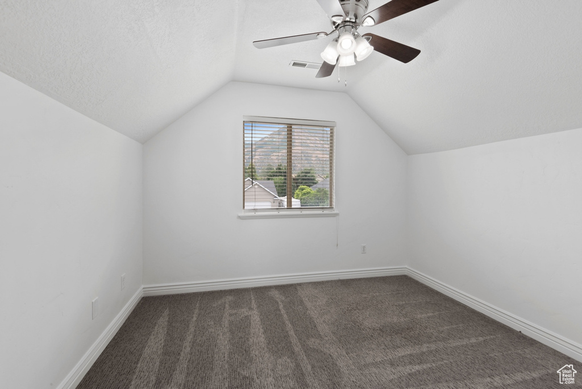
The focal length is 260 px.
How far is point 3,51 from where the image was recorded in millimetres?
960

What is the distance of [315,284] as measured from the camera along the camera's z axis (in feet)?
10.5

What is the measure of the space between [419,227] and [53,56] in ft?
12.0

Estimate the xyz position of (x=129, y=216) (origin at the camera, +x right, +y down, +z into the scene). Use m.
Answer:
(-1.52, 0.21, 2.47)

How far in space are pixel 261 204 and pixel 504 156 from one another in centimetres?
247

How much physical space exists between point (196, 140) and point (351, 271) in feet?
8.20

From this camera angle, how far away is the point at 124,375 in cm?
168

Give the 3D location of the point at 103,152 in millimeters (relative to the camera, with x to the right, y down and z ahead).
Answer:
(-1368, -305, 1918)

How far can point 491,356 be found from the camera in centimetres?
187

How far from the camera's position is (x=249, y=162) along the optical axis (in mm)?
3154

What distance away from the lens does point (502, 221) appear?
2.37 metres

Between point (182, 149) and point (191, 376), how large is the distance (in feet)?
7.03

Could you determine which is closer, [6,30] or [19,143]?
[6,30]

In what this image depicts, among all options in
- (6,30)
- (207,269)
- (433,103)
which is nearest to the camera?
(6,30)

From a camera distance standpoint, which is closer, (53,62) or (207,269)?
(53,62)

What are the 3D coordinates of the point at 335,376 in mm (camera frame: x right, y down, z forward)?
(283, 1166, 1686)

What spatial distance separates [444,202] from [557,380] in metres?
1.72

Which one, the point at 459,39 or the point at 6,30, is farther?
the point at 459,39

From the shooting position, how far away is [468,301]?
2654 millimetres

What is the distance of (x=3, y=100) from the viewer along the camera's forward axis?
3.46ft

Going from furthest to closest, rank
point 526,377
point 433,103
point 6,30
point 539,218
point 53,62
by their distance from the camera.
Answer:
1. point 433,103
2. point 539,218
3. point 526,377
4. point 53,62
5. point 6,30

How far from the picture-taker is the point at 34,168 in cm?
124

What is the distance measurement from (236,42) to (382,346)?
271 cm
